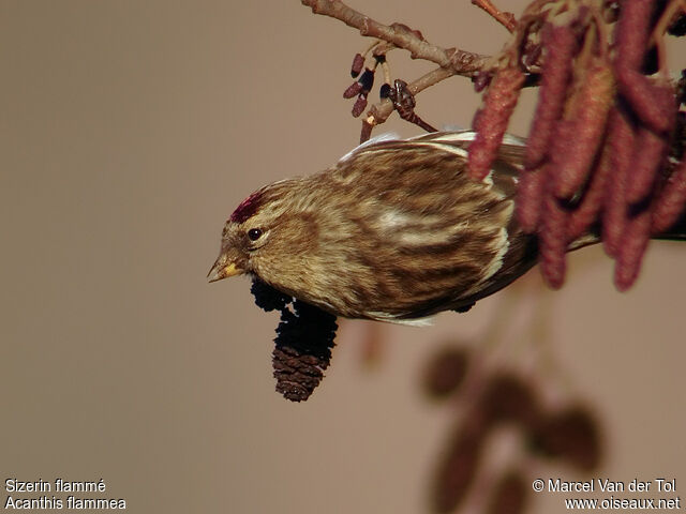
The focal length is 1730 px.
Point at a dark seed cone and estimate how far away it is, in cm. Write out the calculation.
Position in the image: (297, 342)
Edges: (282, 292), (311, 393)
Span in the image = √((311 - 282)² + (393 - 292)²) = 105 px
Actual span ≈ 1.9 cm
Depth = focal length · actual span / span in the image = 1730 · 1.9 / 105 = 31.3 cm
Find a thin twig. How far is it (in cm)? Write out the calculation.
Position in the image: (413, 88)
Edges: (362, 123), (451, 69)
Span in the image = √((451 - 362)² + (123 - 69)²) = 104 px
Actual span ≈ 1.9 cm
Depth = focal length · actual span / span in the image = 1730 · 1.9 / 104 = 31.6 cm
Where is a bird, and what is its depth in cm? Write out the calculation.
Position in the image: (388, 230)
Edges: (221, 250), (594, 233)
Span in the image = √((594 - 221)² + (250 - 233)²) = 373 px
Actual span ≈ 7.3 cm
Depth = focal length · actual span / span in the image = 1730 · 7.3 / 373 = 33.9 cm
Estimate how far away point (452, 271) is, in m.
0.332
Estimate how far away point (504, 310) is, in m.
0.379
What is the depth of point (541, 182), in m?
0.241
